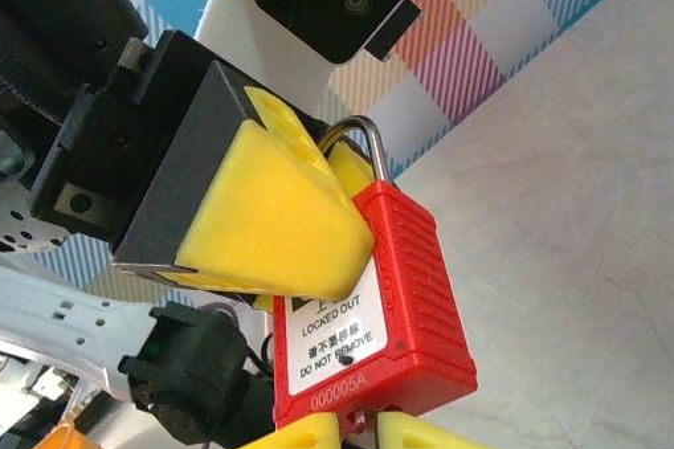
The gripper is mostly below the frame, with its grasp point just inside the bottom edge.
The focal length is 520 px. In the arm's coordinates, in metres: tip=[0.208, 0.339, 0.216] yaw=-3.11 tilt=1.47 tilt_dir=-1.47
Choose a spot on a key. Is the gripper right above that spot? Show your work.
Key: pixel (358, 420)
Spot straight below the gripper: below the image
Offset right in the image ≈ -0.001 m
Offset up in the image ≈ 0.005 m
Image right, in the arm's axes = (cos(yaw), sin(yaw)) = (cos(-3.11), sin(-3.11)) = (-1.000, -0.032)
Image up, in the arm's axes = (-sin(yaw), cos(yaw)) = (0.032, -1.000)
Move = offset right × image right + offset up × image up = -0.001 × (-1.000, -0.032) + 0.005 × (0.032, -1.000) = (0.001, -0.005) m
Target = tip + move = (0.208, 0.339) + (0.001, -0.005) = (0.209, 0.334) m
Length of the move = √(0.001² + (-0.005)²) = 0.005 m
Lined up (within 0.02 m)? 0.005 < 0.02, so yes
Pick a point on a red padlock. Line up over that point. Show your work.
Red padlock: pixel (384, 309)
Spot straight below the gripper: below the image
Offset right in the image ≈ 0.014 m
Offset up in the image ≈ 0.016 m
Image right, in the arm's axes = (cos(yaw), sin(yaw)) = (cos(-3.11), sin(-3.11)) = (-1.000, -0.032)
Image up, in the arm's axes = (-sin(yaw), cos(yaw)) = (0.032, -1.000)
Move = offset right × image right + offset up × image up = 0.014 × (-1.000, -0.032) + 0.016 × (0.032, -1.000) = (-0.013, -0.016) m
Target = tip + move = (0.208, 0.339) + (-0.013, -0.016) = (0.195, 0.323) m
Length of the move = √((-0.013)² + (-0.016)²) = 0.021 m
Lined up already (within 0.02 m)? 0.021 ≥ 0.02, so no
